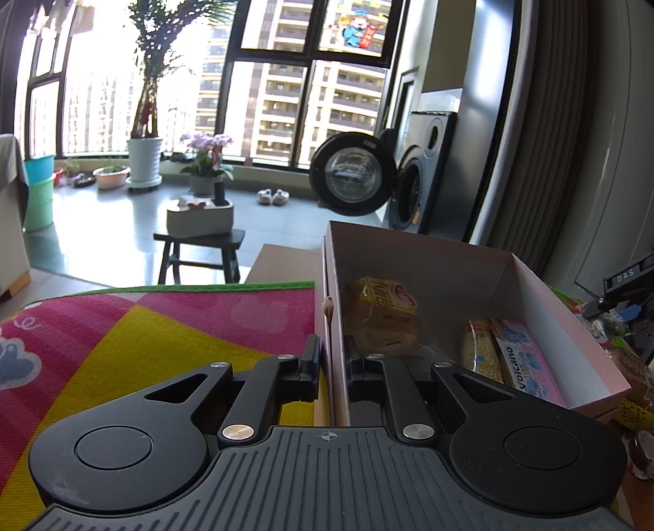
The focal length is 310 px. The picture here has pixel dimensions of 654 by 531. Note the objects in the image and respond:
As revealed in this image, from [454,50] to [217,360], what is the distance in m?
1.92

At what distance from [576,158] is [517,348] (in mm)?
886

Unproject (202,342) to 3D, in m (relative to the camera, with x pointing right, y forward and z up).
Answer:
(-0.084, 0.190, -0.049)

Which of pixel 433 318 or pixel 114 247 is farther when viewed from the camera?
pixel 114 247

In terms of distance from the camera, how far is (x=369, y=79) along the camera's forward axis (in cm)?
214.0

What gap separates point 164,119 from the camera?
83.48 inches

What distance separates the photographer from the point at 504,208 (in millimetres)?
771

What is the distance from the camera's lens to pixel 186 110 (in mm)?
2162

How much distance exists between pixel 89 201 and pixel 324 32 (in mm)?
2279

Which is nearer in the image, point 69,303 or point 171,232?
point 69,303

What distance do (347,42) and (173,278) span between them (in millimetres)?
2209

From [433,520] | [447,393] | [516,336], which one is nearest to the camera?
[433,520]

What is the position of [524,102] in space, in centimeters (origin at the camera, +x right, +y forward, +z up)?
(54.4, 62.2, 46.1)

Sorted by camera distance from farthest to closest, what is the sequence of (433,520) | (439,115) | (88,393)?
(439,115), (88,393), (433,520)

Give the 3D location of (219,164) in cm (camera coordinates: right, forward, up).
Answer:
(-82.4, 214.8, 79.8)

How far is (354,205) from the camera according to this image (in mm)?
1748

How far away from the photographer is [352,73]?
83.48 inches

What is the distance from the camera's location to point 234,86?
2.17m

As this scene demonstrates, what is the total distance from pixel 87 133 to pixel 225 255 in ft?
9.01

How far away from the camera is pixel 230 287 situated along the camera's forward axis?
25.5 cm

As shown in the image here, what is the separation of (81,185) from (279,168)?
1879mm

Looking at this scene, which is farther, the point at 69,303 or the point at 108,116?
the point at 108,116

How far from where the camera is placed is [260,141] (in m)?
2.43
